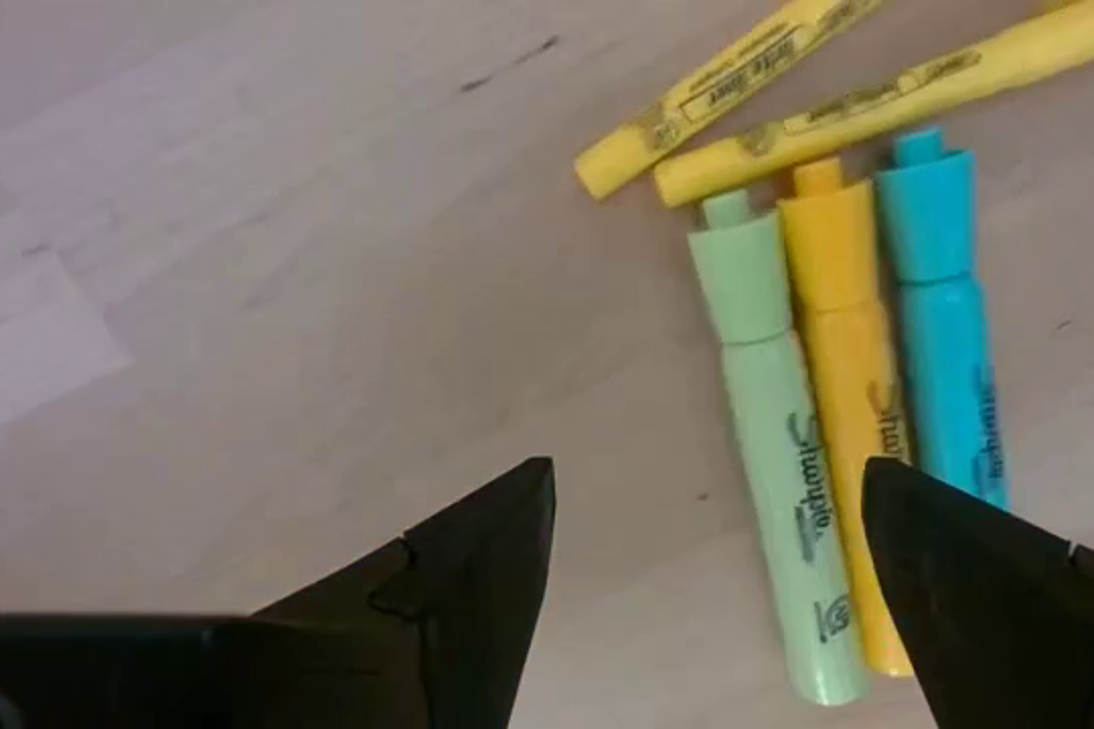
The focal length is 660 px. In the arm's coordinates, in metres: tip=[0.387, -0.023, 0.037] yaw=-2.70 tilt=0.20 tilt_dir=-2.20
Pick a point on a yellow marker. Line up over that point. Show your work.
Yellow marker: at (1082, 31)
Where the gripper would land: (642, 412)
Error right in the image ≈ 0.086 m
Error up in the image ≈ 0.078 m
Image right, in the arm's axes = (cos(yaw), sin(yaw)) = (cos(-2.70), sin(-2.70)) = (-0.904, -0.427)
Image up, in the arm's axes = (-sin(yaw), cos(yaw)) = (0.427, -0.904)
Move = error right × image right + error up × image up = 0.086 × (-0.904, -0.427) + 0.078 × (0.427, -0.904) = (-0.044, -0.107) m
Target = tip + move = (0.387, -0.023) + (-0.044, -0.107) = (0.343, -0.130) m
Distance to move = √((-0.044)² + (-0.107)²) = 0.116 m
Already lined up (within 0.02 m)? 0.116 ≥ 0.02, so no
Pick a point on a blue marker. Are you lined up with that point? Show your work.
Blue marker: at (926, 189)
Where the gripper would land: (642, 412)
Error right in the image ≈ 0.054 m
Error up in the image ≈ 0.048 m
Image right, in the arm's axes = (cos(yaw), sin(yaw)) = (cos(-2.70), sin(-2.70)) = (-0.904, -0.427)
Image up, in the arm's axes = (-sin(yaw), cos(yaw)) = (0.427, -0.904)
Move = error right × image right + error up × image up = 0.054 × (-0.904, -0.427) + 0.048 × (0.427, -0.904) = (-0.028, -0.066) m
Target = tip + move = (0.387, -0.023) + (-0.028, -0.066) = (0.359, -0.089) m
Distance to move = √((-0.028)² + (-0.066)²) = 0.072 m
Lined up (within 0.02 m)? 0.072 ≥ 0.02, so no
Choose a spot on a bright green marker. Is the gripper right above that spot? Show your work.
Bright green marker: at (736, 250)
Where the gripper would land: (642, 412)
Error right in the image ≈ 0.015 m
Error up in the image ≈ 0.036 m
Image right, in the arm's axes = (cos(yaw), sin(yaw)) = (cos(-2.70), sin(-2.70)) = (-0.904, -0.427)
Image up, in the arm's axes = (-sin(yaw), cos(yaw)) = (0.427, -0.904)
Move = error right × image right + error up × image up = 0.015 × (-0.904, -0.427) + 0.036 × (0.427, -0.904) = (0.002, -0.039) m
Target = tip + move = (0.387, -0.023) + (0.002, -0.039) = (0.389, -0.062) m
Distance to move = √(0.002² + (-0.039)²) = 0.039 m
Lined up (within 0.02 m)? 0.039 ≥ 0.02, so no
